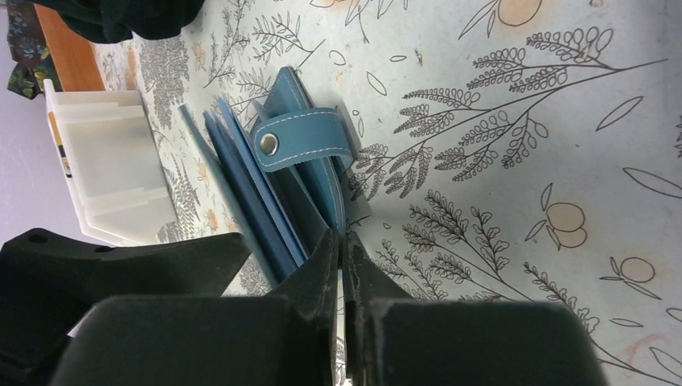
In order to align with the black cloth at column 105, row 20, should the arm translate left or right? left
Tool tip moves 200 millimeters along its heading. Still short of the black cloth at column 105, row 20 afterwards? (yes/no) no
